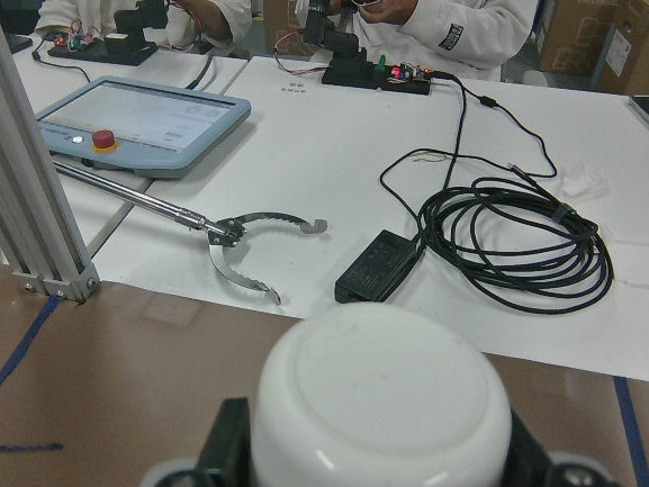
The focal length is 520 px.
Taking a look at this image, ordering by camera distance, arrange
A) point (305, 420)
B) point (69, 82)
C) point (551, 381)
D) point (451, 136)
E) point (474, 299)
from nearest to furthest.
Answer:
point (305, 420)
point (551, 381)
point (474, 299)
point (451, 136)
point (69, 82)

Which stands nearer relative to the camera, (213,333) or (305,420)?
(305,420)

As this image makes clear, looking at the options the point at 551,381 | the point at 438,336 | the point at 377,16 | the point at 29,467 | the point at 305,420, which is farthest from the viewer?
the point at 377,16

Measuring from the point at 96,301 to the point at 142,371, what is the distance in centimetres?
9.0

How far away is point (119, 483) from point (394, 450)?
0.315 metres

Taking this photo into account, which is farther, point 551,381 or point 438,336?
point 551,381

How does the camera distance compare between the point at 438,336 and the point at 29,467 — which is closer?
the point at 438,336

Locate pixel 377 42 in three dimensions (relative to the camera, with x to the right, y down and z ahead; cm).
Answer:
(12.2, -46.7, 120.4)

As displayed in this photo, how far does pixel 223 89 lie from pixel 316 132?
0.224 m

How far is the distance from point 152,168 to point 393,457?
66.2cm

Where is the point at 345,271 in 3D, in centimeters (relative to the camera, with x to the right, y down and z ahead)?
(2.3, 3.0, 56.5)

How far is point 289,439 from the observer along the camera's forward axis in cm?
10.9

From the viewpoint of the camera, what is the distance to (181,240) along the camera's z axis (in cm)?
64.0

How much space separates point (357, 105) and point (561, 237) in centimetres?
41.7

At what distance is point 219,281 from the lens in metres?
0.591

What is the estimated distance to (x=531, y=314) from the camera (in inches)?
22.26

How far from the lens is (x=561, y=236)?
649 mm

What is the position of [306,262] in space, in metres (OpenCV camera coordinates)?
(-0.021, 0.022, 0.616)

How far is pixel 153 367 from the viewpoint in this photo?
1.376 feet

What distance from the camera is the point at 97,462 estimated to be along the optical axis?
0.363 m

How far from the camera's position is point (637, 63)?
2164 millimetres

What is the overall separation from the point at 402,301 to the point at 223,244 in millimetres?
218

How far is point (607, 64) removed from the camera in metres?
2.419
